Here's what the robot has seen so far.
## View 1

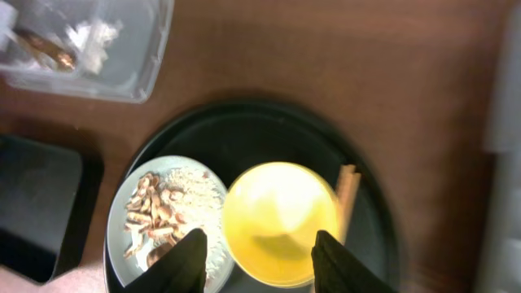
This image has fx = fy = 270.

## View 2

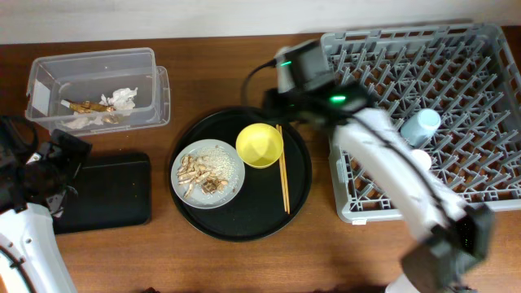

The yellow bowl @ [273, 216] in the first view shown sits 31.0 centimeters from the camera.
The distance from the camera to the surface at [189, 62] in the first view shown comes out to 40.2 centimeters.
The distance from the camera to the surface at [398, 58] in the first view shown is 31.3 centimeters.
